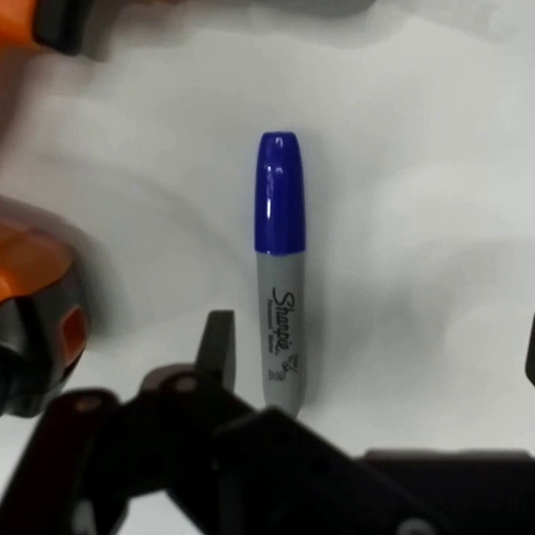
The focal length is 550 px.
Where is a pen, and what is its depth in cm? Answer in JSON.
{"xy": [281, 261], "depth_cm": 22.3}
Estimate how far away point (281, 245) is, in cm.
22.0
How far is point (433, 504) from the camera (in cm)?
8.1
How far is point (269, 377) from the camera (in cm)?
24.4
